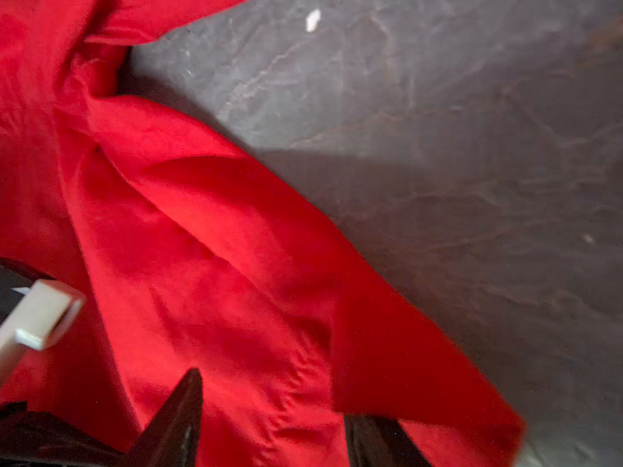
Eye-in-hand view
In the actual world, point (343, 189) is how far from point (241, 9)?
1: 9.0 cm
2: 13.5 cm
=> 1
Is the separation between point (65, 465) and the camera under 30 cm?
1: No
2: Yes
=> 2
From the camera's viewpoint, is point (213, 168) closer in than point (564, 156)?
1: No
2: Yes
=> 1
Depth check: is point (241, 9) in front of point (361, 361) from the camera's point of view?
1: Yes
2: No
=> 2
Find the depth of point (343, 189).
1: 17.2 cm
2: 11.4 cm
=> 2
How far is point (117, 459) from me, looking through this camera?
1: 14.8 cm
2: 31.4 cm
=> 1
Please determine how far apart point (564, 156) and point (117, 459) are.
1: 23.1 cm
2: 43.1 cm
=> 1
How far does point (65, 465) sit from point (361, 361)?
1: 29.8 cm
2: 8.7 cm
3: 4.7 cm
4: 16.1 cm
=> 4
